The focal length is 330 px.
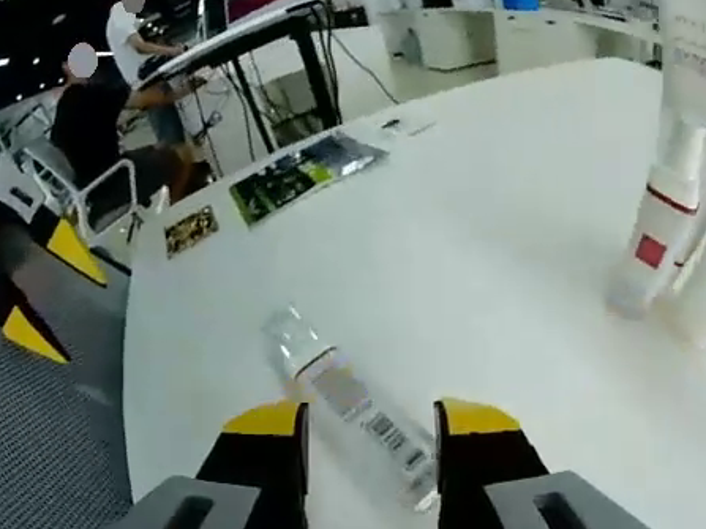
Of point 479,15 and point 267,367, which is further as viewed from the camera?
point 479,15

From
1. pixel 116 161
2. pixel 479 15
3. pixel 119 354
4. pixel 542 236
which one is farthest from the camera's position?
pixel 479 15

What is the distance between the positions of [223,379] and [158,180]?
1.510 meters

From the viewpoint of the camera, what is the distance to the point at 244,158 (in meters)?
1.664

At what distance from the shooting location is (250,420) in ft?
0.297

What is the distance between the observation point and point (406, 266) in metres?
0.218

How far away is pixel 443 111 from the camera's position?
1.297ft

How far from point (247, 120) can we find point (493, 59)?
3032 millimetres

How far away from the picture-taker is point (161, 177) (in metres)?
1.364

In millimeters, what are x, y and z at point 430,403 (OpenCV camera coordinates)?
(37, 68, 149)

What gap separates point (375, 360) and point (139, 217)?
1.537 meters

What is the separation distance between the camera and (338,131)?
16.04 inches

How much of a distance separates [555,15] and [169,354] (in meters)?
3.038

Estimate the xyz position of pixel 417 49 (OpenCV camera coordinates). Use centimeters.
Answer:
(73.3, -253.5, 329.6)

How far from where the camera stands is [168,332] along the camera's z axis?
8.87 inches

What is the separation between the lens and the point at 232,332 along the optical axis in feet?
0.695

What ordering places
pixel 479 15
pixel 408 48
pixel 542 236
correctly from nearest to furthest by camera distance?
pixel 542 236, pixel 479 15, pixel 408 48

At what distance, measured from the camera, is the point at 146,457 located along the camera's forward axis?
152 millimetres

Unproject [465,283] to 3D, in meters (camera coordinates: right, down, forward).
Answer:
(0.068, 0.012, 0.196)

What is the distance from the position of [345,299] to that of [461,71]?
357.2 cm

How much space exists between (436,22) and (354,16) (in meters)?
1.401

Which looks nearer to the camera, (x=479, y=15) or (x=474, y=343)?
(x=474, y=343)

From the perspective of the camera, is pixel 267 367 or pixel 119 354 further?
pixel 119 354
